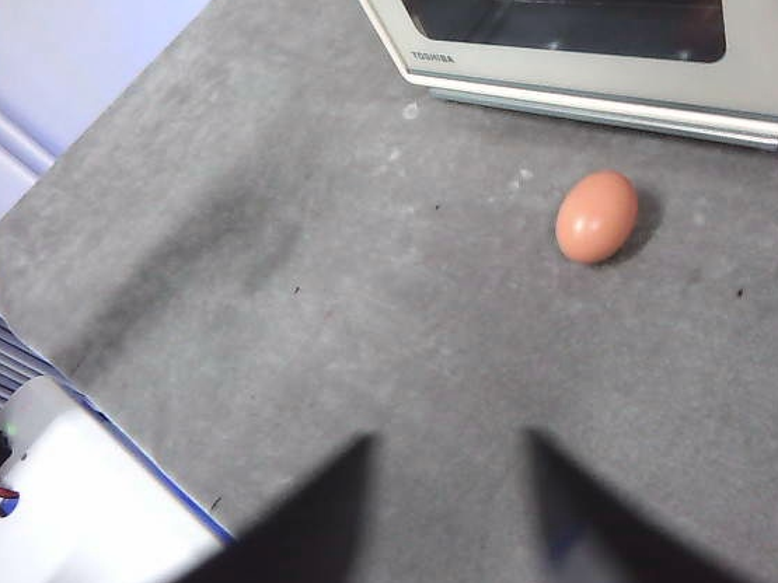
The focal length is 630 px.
Question: Is the gap between the fingertips and the egg at (x=596, y=217) smaller than 50 centimeters?
Answer: yes

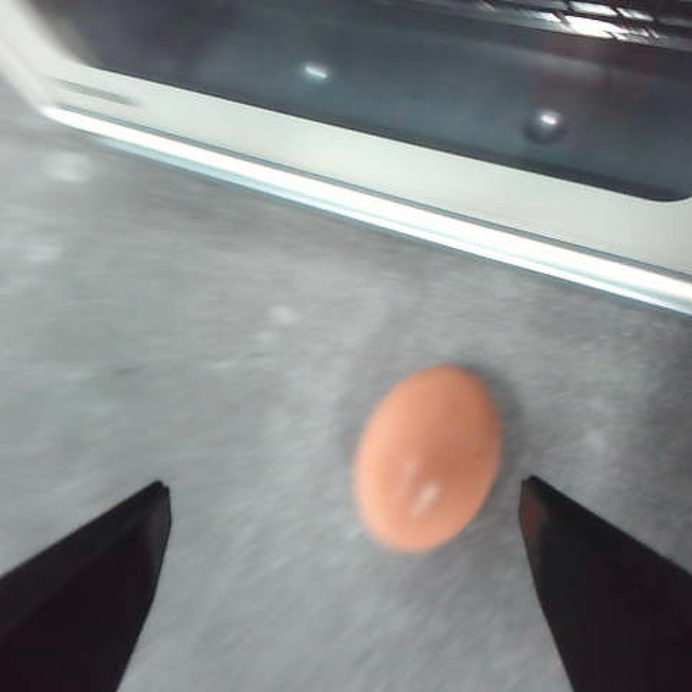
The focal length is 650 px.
Question: Is the gap between the fingertips and the egg at (x=430, y=456) smaller than 4 centimeters?
Answer: no

